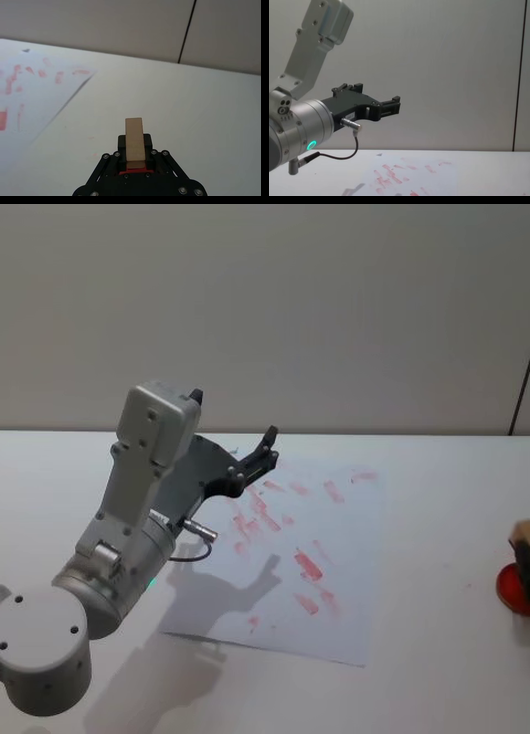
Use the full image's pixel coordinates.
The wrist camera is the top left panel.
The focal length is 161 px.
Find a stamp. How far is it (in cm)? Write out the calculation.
Location: (134, 137)
Opposite edges: (133, 118), (136, 168)
Size in the image = sqrt((136 - 133)**2 + (168 - 118)**2) = 50 px
Physical size ~ 4.8 cm
Depth = focal length * physical size / size in the image = 161 * 4.8 / 50 = 15.5 cm
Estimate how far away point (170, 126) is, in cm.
26.3
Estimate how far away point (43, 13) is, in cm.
36.8
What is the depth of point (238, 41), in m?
0.319
